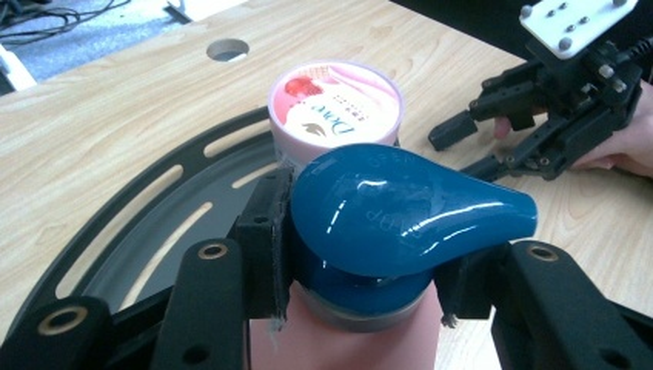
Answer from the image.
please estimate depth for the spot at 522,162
Maybe 0.241 metres.
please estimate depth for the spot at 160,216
Maybe 0.253 metres.
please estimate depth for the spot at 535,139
Maybe 0.237 metres.
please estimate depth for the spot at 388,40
Maybe 0.424 metres.
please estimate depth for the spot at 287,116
Maybe 0.225 metres.
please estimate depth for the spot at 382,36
Maybe 0.430 metres.
